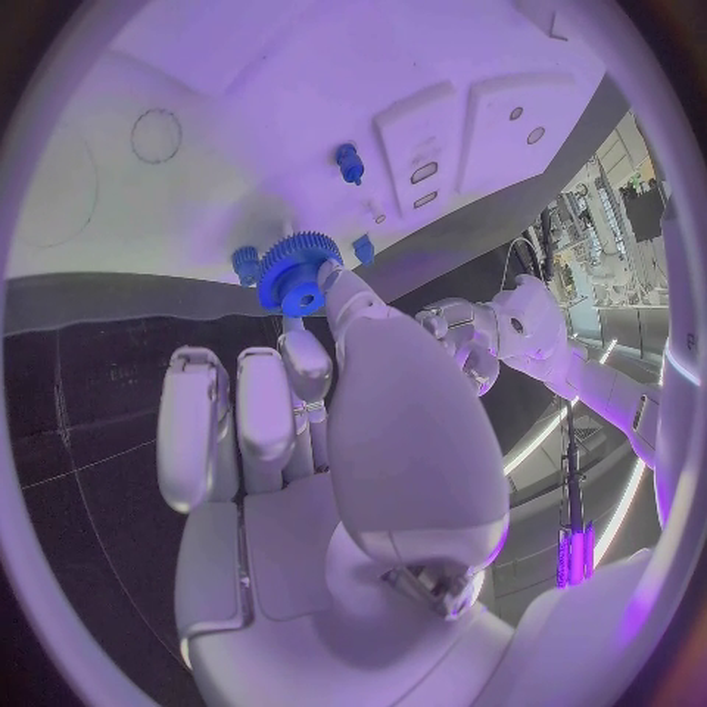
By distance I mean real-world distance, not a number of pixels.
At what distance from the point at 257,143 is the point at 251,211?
0.142ft

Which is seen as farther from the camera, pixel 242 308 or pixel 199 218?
pixel 242 308

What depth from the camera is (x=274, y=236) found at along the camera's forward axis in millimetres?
144

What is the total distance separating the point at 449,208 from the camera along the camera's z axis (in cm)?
19.4

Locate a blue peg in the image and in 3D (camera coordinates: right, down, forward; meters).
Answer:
(349, 164), at (0.002, -0.087, 0.095)

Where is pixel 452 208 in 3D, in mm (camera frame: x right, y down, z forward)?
(130, -141, 197)

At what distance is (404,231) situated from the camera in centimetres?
22.6

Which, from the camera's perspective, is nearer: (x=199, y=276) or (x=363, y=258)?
(x=199, y=276)

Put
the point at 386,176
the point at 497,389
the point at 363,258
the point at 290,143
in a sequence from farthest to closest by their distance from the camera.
the point at 497,389 > the point at 363,258 > the point at 386,176 > the point at 290,143

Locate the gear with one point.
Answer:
(301,271)

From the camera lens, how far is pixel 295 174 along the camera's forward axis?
3.94 inches

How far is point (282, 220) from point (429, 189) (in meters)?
0.128

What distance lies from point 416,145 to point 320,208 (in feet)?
0.260

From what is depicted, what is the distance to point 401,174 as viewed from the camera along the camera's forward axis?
0.396 feet

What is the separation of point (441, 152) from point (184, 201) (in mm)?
169

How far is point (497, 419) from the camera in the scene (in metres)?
1.065

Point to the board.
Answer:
[295, 89]

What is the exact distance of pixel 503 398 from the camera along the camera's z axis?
3.438ft

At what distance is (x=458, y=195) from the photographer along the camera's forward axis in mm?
169

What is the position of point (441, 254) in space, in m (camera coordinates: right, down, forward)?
(0.194, -0.162, 0.360)
